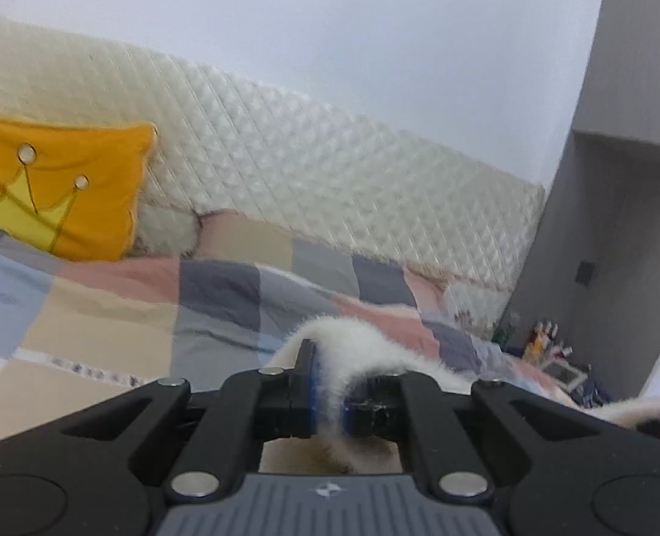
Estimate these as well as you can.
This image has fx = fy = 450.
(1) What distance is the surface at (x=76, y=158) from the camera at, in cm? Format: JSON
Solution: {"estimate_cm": 95.6}
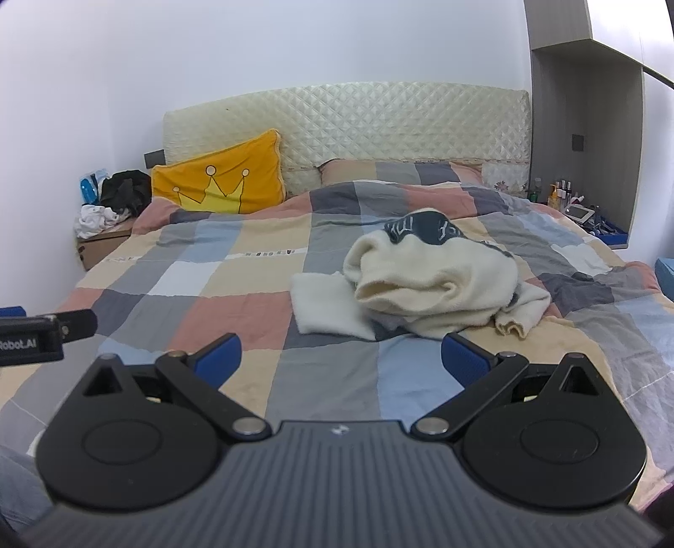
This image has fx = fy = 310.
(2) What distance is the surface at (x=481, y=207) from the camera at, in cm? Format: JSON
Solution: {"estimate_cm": 107.5}
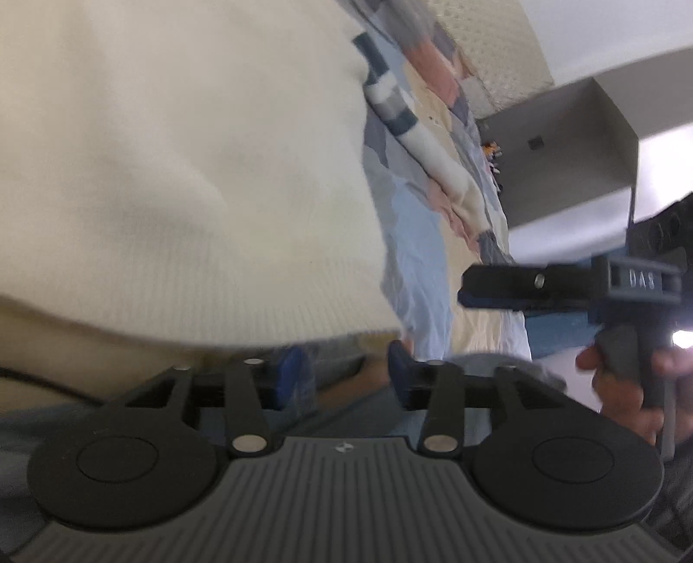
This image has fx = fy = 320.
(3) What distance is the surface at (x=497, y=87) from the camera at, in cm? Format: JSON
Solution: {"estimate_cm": 125.8}
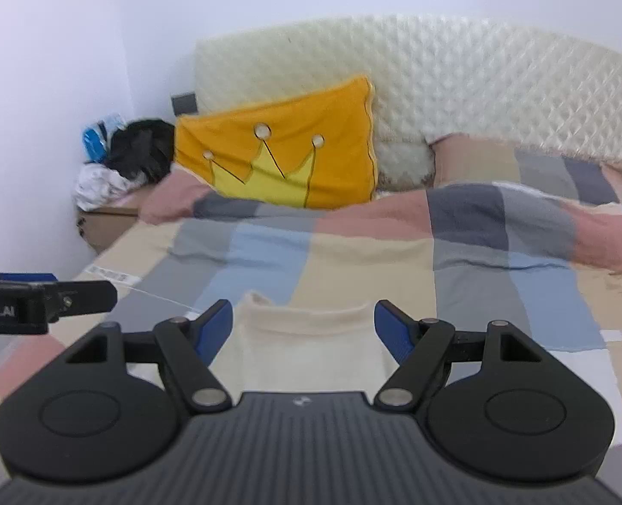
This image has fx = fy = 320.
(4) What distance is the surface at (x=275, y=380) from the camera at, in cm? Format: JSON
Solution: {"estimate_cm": 41.1}
